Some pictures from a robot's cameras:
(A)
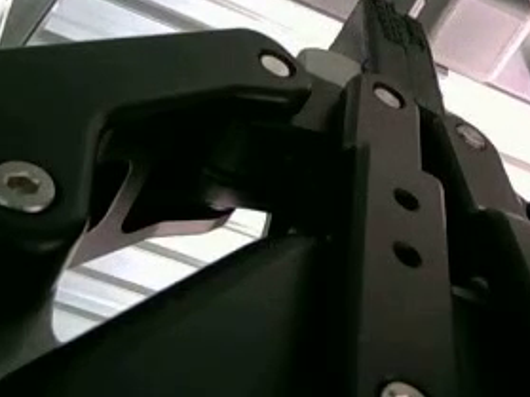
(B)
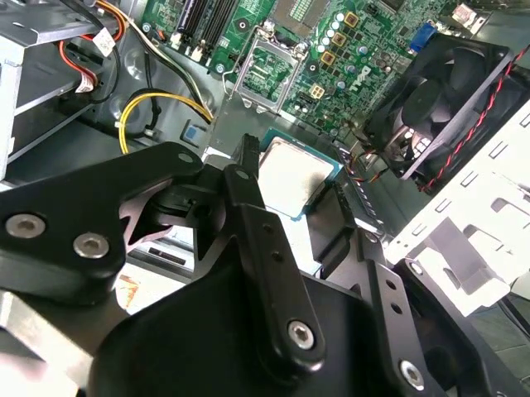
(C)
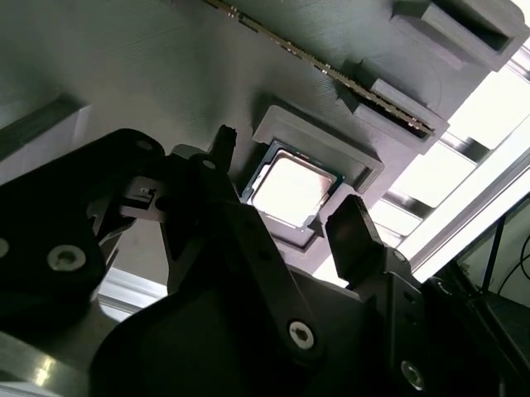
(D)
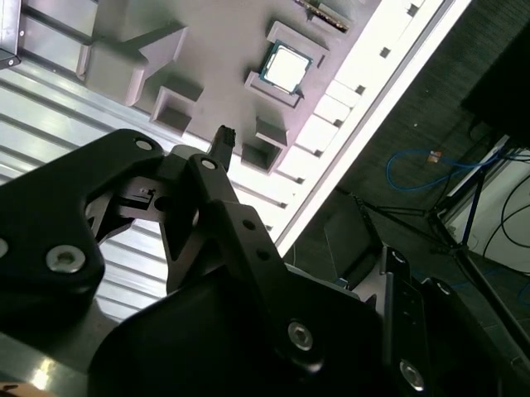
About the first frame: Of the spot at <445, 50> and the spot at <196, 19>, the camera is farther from the spot at <196, 19>.
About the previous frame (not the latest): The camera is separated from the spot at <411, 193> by 17.5 cm.
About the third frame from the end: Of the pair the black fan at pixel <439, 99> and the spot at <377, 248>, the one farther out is the black fan at pixel <439, 99>.
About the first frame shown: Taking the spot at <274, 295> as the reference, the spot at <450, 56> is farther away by 14.1 cm.
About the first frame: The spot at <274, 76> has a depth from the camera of 11.6 cm.
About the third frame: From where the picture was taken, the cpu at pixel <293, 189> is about 14.9 cm away.
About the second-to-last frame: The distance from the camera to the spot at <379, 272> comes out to 11.1 cm.
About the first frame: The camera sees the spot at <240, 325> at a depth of 7.7 cm.
